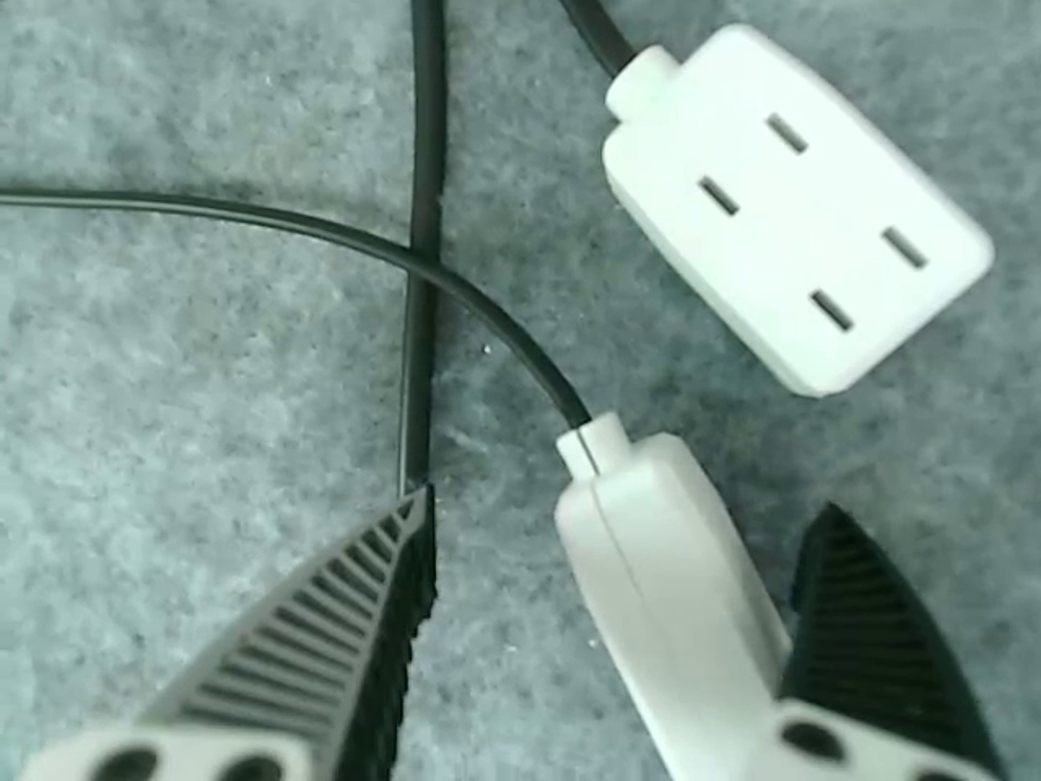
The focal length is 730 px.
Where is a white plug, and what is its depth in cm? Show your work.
Location: (789, 212)
Edge pixels: (643, 54), (909, 334)
Size in the image = √((909 - 643)² + (334 - 54)²) = 386 px
Physical size ≈ 5.6 cm
Depth = focal length × physical size / size in the image = 730 × 5.6 / 386 = 10.6 cm
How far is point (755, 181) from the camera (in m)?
0.10
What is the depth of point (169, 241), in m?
0.14
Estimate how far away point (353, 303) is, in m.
0.13
